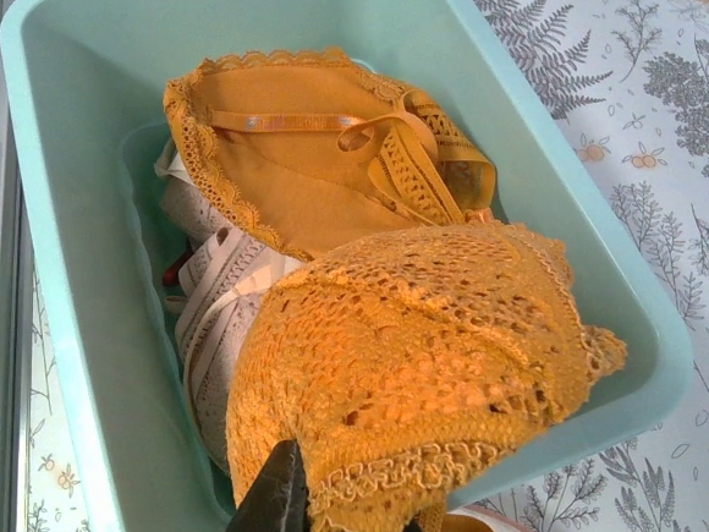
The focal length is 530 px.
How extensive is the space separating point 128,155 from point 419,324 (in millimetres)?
315

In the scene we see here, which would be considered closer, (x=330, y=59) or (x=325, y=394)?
(x=325, y=394)

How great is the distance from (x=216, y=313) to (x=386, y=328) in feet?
0.66

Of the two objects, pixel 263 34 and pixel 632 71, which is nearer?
pixel 263 34

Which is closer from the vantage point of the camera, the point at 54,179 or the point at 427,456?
the point at 427,456

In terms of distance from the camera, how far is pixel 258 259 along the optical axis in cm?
26.8

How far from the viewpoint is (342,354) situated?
7.8 cm

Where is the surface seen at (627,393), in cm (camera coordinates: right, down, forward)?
(9.3, 4.3, 18.4)

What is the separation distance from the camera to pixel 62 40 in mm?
265

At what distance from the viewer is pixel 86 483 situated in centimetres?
16.7

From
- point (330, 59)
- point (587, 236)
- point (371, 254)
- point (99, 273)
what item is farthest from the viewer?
point (330, 59)

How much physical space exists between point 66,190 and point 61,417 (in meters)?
0.17

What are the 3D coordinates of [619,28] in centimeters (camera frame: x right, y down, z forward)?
(20.9, -18.8, 43.6)

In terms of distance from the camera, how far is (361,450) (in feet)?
0.22

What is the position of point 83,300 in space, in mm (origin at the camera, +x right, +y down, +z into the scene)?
(-108, 14, 200)

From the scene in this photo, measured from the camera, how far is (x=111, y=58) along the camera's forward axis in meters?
0.29

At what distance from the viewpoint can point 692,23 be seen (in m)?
0.44

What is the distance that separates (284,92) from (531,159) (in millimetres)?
113

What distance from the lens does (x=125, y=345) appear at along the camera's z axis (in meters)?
0.23

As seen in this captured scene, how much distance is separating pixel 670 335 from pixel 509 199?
0.306ft

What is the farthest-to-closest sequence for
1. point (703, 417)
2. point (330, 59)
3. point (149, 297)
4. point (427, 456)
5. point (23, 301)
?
point (23, 301) → point (703, 417) → point (149, 297) → point (330, 59) → point (427, 456)

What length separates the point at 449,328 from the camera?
7.4 centimetres

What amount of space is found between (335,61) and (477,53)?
0.07m
